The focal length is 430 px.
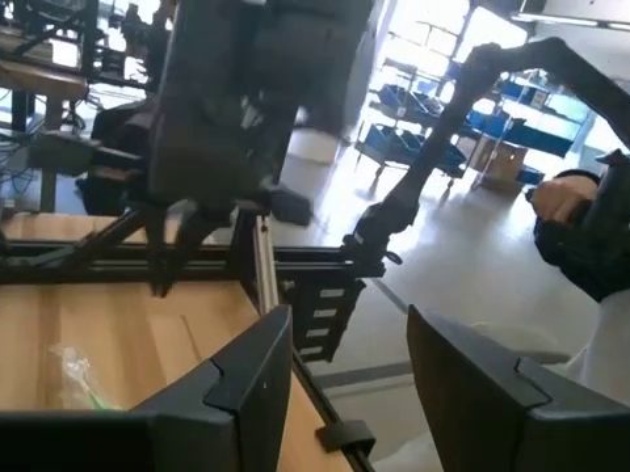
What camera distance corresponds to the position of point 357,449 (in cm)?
41.4

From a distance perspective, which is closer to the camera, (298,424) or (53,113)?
(298,424)

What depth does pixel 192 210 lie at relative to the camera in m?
0.283

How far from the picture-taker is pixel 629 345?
24.87 inches

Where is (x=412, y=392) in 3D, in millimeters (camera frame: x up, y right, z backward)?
(-684, 426, -1840)

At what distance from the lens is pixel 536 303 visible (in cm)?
316.1

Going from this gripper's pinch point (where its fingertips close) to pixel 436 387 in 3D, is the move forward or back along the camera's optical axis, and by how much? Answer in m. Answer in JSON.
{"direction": "back", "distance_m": 0.022}

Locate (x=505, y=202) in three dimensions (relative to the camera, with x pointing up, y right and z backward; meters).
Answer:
(0.430, 2.463, -5.462)

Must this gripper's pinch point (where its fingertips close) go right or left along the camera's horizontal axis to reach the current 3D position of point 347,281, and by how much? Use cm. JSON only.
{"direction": "right", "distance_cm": 4.5}

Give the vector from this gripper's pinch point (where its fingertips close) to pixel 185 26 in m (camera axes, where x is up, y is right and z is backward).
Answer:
(0.144, -0.087, -0.143)

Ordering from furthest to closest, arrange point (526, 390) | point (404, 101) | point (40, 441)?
1. point (404, 101)
2. point (526, 390)
3. point (40, 441)

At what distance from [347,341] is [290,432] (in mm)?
1678

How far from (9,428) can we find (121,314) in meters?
0.505

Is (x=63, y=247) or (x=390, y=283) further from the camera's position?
(x=390, y=283)

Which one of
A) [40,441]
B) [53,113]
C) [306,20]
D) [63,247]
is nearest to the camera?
[40,441]

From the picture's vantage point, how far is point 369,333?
7.088 feet

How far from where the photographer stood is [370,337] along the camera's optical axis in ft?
7.018

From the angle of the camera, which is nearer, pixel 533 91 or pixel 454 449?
pixel 454 449

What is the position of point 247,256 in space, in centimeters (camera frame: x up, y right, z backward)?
(-2.9, -9.6, -60.3)

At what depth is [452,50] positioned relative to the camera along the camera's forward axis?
4797 millimetres

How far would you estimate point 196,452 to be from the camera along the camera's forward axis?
0.131 ft

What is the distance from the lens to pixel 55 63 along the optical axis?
1620mm

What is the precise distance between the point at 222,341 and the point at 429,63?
4.936 metres

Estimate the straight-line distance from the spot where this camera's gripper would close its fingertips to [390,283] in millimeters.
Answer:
2717

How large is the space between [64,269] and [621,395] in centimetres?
80.6

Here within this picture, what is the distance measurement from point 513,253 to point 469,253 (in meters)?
0.679

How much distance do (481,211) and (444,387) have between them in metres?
5.442
